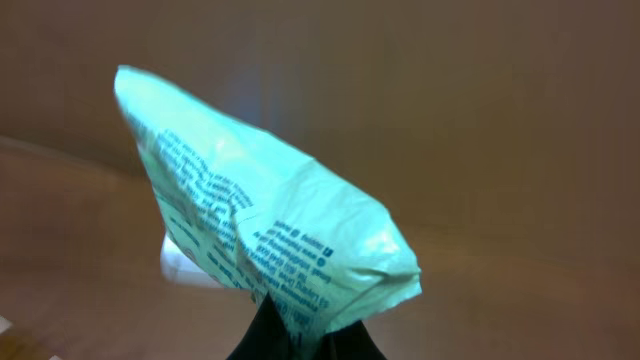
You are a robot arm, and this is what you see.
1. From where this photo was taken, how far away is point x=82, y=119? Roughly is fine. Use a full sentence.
From where the picture was taken, point x=82, y=119 is about 19 in away.
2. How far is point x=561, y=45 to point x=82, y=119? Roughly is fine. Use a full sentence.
The real-world distance between point x=561, y=45 and point x=82, y=119 is approximately 24 in.
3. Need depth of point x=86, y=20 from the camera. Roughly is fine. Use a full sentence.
The distance between the camera and point x=86, y=20 comes out to 14 in.
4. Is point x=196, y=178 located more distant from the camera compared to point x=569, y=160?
no
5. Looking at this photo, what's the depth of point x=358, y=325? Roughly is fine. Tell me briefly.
In camera coordinates, point x=358, y=325 has a depth of 3 in.
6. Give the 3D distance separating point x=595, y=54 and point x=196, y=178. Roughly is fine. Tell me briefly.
Straight-line distance, point x=595, y=54 to point x=196, y=178: 14 in.
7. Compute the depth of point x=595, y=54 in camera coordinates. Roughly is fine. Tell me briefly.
The depth of point x=595, y=54 is 11 in.
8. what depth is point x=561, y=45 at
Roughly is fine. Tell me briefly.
The distance between the lens and point x=561, y=45 is 11 in.
